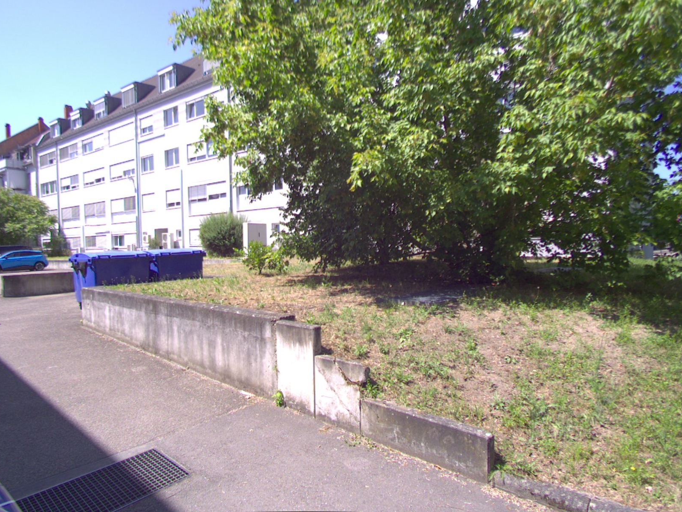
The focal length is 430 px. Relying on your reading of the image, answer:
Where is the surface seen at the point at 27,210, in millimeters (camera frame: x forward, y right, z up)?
(40520, -31584, 4385)

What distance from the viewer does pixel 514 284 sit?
20.9 feet

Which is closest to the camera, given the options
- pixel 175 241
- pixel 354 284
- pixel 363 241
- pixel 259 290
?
pixel 259 290

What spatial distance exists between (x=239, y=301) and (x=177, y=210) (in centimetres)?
2918

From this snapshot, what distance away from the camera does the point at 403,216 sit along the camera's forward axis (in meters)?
6.58

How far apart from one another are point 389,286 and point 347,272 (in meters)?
3.08

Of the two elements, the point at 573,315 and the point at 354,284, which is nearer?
the point at 573,315

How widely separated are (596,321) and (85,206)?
150 ft

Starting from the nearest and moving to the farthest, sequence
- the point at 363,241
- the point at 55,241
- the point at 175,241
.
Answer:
the point at 363,241, the point at 175,241, the point at 55,241

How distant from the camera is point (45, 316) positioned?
8.59 m

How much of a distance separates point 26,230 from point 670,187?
157ft

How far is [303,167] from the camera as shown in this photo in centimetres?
723

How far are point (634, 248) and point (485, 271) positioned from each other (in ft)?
5.90

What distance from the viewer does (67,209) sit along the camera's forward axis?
4245 centimetres

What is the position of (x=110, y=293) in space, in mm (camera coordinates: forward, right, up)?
(6535, -3686, -579)

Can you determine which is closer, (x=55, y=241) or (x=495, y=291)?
(x=495, y=291)

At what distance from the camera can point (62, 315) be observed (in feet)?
28.7

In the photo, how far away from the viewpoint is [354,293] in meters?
5.70

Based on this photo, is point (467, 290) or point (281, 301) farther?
point (467, 290)

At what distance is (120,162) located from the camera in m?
36.0

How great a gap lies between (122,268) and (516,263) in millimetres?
7042

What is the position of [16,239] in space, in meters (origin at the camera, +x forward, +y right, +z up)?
(41.43, -33.43, 1.66)

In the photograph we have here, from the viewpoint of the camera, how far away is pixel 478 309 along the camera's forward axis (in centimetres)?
465
